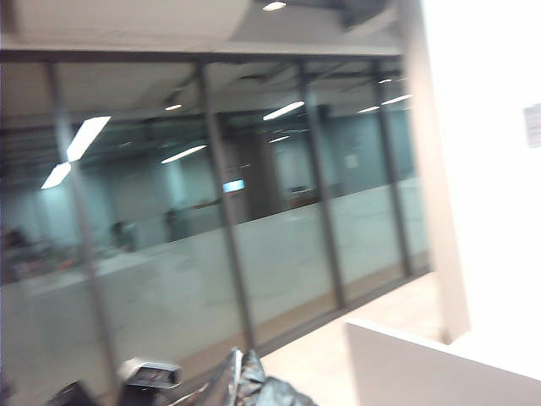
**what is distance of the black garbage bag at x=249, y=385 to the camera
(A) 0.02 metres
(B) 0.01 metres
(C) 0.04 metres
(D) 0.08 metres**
(D)

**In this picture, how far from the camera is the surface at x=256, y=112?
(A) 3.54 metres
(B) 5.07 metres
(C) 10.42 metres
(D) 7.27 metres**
(A)

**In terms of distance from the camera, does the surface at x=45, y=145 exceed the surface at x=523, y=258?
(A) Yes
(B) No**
(A)

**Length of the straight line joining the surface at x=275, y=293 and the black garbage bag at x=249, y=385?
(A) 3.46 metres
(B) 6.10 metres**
(A)

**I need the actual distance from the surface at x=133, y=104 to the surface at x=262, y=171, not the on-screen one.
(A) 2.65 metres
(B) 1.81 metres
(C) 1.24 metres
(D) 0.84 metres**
(C)

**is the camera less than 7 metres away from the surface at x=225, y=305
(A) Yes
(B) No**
(A)

